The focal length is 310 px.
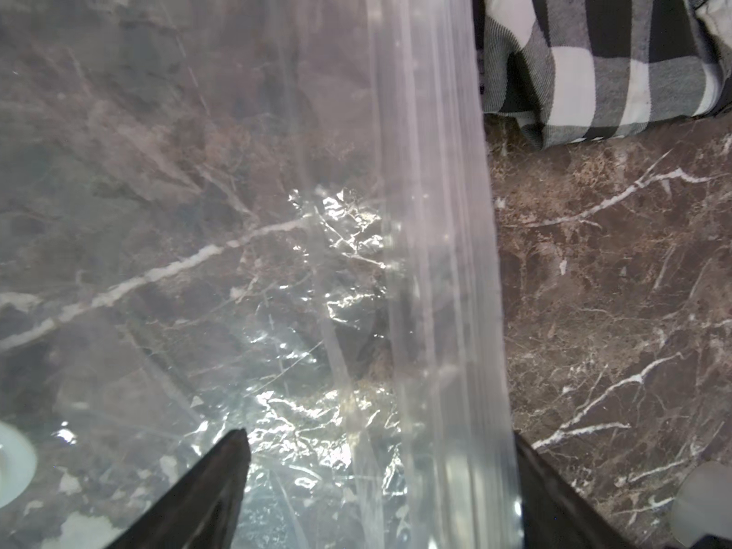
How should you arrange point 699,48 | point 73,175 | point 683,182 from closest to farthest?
point 73,175 → point 699,48 → point 683,182

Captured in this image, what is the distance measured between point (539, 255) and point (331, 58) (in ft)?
0.61

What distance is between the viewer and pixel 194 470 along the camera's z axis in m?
0.07

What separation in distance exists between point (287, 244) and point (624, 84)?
224 millimetres

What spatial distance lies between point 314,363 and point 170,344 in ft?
0.25

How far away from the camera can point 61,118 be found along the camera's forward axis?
0.14 metres

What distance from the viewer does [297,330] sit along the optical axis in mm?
184

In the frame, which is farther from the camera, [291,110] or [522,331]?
[522,331]

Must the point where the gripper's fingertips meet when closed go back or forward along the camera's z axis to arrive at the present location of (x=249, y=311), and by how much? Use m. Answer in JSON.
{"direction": "forward", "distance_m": 0.079}

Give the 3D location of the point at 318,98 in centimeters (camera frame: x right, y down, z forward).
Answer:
(-2.5, -8.9, 16.6)

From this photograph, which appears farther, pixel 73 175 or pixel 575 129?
pixel 575 129

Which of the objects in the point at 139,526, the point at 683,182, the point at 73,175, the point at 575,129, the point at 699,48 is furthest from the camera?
the point at 683,182

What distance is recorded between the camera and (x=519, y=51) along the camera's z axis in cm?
15.1

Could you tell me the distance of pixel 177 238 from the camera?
6.27 inches

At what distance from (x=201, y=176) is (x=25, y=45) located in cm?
7.8

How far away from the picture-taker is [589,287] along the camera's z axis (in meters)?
0.24

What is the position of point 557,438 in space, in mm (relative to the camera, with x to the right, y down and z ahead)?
(166, 133, 262)

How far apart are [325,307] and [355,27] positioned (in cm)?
14.6

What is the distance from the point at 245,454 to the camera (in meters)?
0.09

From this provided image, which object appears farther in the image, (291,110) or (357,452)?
(357,452)

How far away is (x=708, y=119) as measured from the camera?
0.25 meters

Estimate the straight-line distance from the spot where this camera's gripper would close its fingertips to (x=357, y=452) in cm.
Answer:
12.9

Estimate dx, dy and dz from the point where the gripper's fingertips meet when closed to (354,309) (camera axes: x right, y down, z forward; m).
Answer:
(-0.010, -0.030, 0.096)

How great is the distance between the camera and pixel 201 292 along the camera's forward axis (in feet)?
0.55

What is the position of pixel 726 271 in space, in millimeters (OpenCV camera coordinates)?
(359, -2, 294)

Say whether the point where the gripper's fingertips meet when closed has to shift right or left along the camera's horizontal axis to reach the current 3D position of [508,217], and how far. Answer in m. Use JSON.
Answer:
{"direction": "right", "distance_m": 0.097}

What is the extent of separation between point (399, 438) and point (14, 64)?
0.27 m
